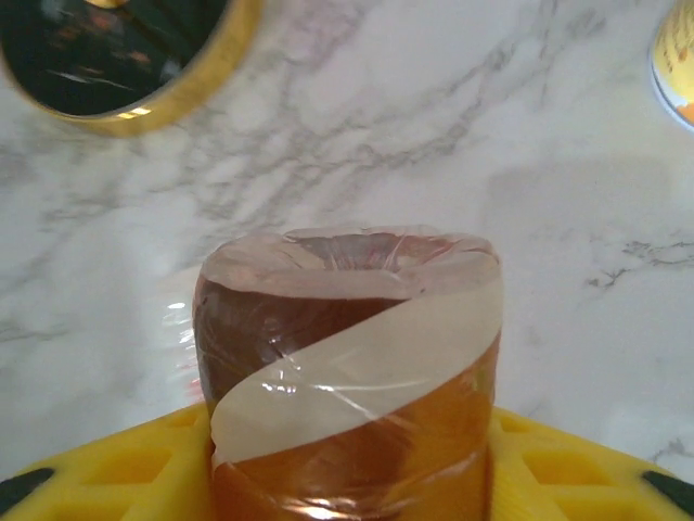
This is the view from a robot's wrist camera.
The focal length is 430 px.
- Please report the distance between the lens and the brown bottle at pixel <347, 358>.
- 0.060 m
- Please report the distance between the lens and the spot at <252, 98>.
- 0.214 m
- Please report the distance between the lens and the spot at <31, 329>.
- 0.232 m
- Please report the distance between the lens and the spot at <274, 33>.
- 0.214 m
- Please report the distance between the lens and the spot at <126, 163>.
- 0.227 m
- Please report the distance between the lens and the spot at <172, 127>.
- 0.223 m
- Determine whether the spot at <384, 303> is positioned at a distance of less than 0.05 m from the camera. Reply YES or NO.
- NO
- Can you tell if the spot at <251, 426> is more than 0.044 m away from the camera? Reply YES or NO.
- YES
